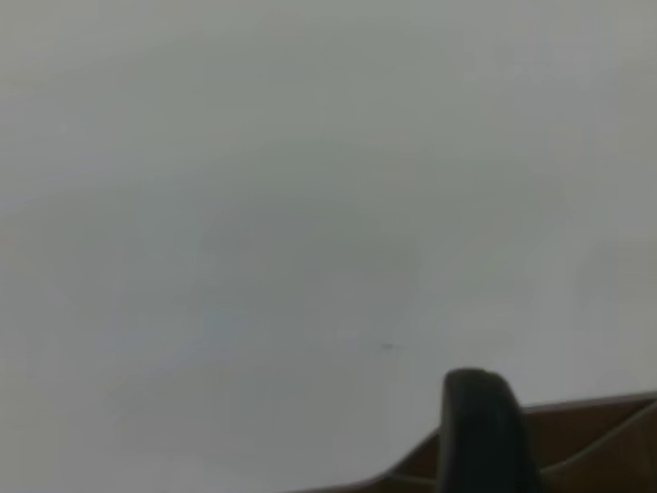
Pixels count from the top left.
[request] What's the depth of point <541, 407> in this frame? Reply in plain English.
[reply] From where the picture was taken, point <541, 407> is about 44.3 cm away.
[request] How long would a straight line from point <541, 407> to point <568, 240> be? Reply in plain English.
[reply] Going straight from point <541, 407> to point <568, 240> covers 8.0 cm.
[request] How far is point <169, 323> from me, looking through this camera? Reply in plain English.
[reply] Point <169, 323> sits 45.4 cm from the camera.
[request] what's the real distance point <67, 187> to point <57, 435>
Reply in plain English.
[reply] The straight-line distance between point <67, 187> and point <57, 435> is 11.8 cm.
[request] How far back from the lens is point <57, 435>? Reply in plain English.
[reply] In this image, the depth of point <57, 435> is roughly 43.7 cm.
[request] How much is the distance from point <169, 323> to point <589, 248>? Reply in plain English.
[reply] Going straight from point <169, 323> to point <589, 248> covers 19.7 cm.
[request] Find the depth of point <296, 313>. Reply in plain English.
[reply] Point <296, 313> is at a depth of 45.5 cm.
